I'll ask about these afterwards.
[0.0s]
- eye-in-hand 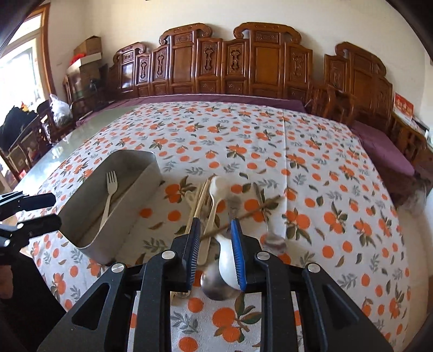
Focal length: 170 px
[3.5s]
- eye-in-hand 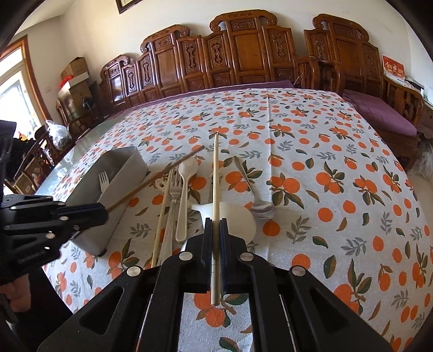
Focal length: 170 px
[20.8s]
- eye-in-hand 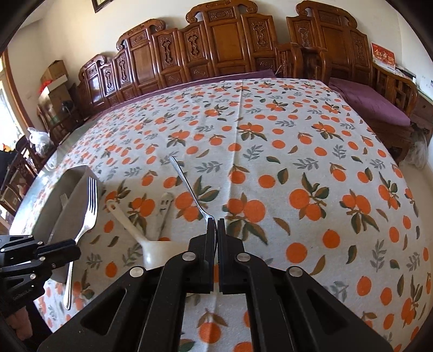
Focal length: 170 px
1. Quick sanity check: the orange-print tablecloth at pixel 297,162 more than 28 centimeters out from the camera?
No.
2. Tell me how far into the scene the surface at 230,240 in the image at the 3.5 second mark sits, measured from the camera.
9.5 centimeters.
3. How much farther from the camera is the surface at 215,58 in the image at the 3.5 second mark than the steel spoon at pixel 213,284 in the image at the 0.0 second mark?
86.5 centimeters.
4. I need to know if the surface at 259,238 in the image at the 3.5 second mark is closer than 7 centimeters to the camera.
No.
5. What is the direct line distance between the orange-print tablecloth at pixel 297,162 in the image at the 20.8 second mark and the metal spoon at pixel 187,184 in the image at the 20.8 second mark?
15.4 centimeters.
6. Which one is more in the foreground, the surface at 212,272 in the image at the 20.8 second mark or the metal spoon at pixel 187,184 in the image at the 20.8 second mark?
The surface at 212,272 in the image at the 20.8 second mark.
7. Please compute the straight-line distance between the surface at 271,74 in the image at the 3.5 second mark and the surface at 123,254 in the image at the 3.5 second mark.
131.6 centimeters.
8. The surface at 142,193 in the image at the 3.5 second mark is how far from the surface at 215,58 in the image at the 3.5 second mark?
125.7 centimeters.
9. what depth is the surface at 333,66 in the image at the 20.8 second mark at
74.3 centimeters.
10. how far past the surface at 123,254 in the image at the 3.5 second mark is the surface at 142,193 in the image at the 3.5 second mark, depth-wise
8.1 centimeters.
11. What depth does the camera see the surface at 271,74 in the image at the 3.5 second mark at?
99.1 centimeters.
